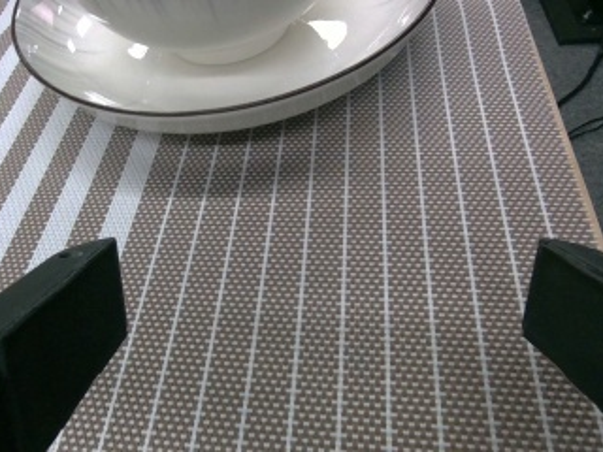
1. Checking: how far is the point at (121, 377) from my camera right now? Use inches. A rough figure will do. Use a full sentence.
The z-distance from the camera to the point at (121, 377) is 5 in.
2. What distance is there between the point at (323, 161) and the point at (432, 277)? Use inches. A rough figure will do. Use a full sentence.
The distance separating the point at (323, 161) and the point at (432, 277) is roughly 2 in.
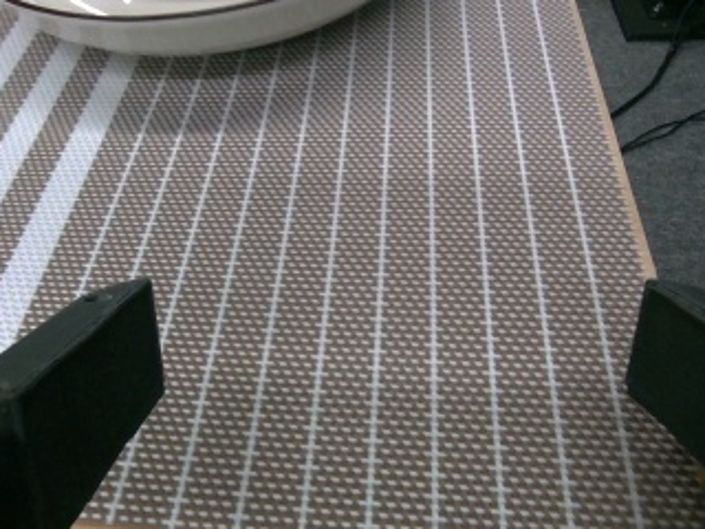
3. Checking: how far is the point at (397, 89) from my camera right now? Use inches. A rough figure will do. Use a full sentence.
The z-distance from the camera to the point at (397, 89) is 6 in.
4. What distance is there between the point at (243, 117) and the point at (217, 424)? Use inches. A rough figure will do. Use a full sentence.
The distance separating the point at (243, 117) and the point at (217, 424) is roughly 4 in.
